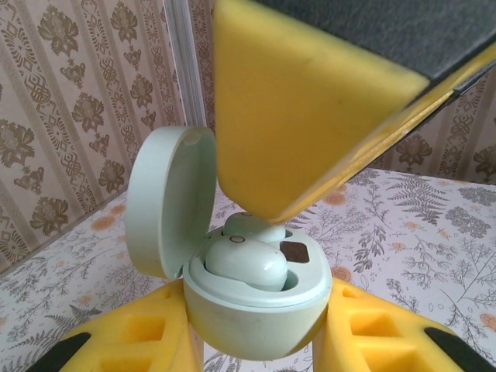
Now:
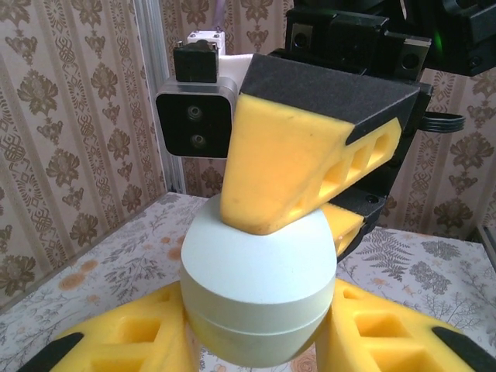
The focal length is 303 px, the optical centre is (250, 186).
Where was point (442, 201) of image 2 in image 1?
[483, 146]
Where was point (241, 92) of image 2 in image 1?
moved
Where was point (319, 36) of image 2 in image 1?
moved
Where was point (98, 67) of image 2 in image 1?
[117, 6]
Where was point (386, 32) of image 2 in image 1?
out of view
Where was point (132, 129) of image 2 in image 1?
[154, 76]
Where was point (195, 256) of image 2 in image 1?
moved
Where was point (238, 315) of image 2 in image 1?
moved
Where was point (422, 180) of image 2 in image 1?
[463, 123]
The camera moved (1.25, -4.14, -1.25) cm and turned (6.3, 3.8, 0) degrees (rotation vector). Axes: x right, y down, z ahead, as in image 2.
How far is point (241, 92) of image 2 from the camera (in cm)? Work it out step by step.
Match in image 1: it moved, so can't triangulate
Estimated depth ≈ 8.7 cm
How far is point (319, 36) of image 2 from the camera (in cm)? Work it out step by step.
Match in image 1: it moved, so can't triangulate
Estimated depth ≈ 12.4 cm
